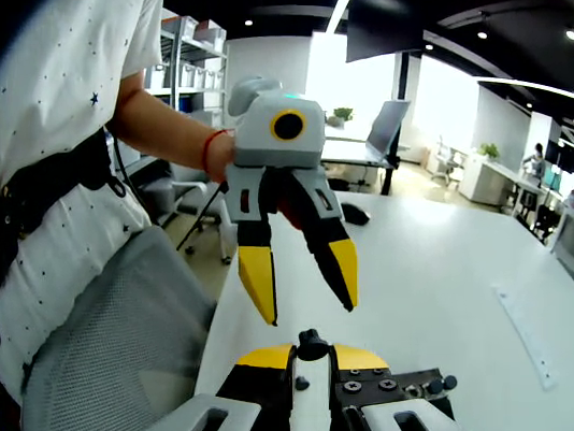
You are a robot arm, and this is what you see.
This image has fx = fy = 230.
which one closer to camera, the surface at (x=209, y=151) or the small dark stopper located at (x=313, y=344)? It looks like the small dark stopper located at (x=313, y=344) is nearer.
depth of the surface at (x=473, y=286) relative to the surface at (x=200, y=391), how much more
(Unit: centimetres) 15 cm.
Is the surface at (x=400, y=168) nearer the camera than the surface at (x=304, y=266), or is it the reverse? The closer one is the surface at (x=304, y=266).
Estimate depth: the surface at (x=227, y=346). (Unit: centimetres) The depth is 27 cm.
Guess how far the surface at (x=370, y=81) is from the lens. (Unit: centimetres) About 352 cm.
how far the surface at (x=200, y=391) from the small dark stopper located at (x=313, y=344)
(Unit: centimetres) ~21 cm
